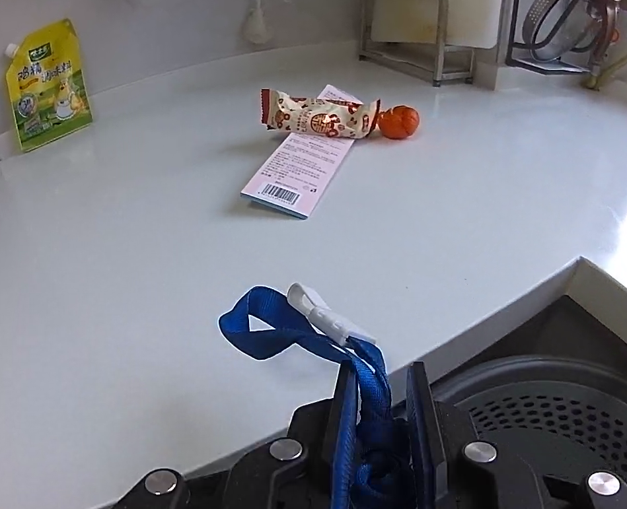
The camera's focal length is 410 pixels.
| the spot at [105, 197] vs the spot at [352, 292] farther | The spot at [105, 197]. |
| the spot at [404, 85] depth | 56 centimetres. |
| the spot at [563, 1] depth value | 40 centimetres. |
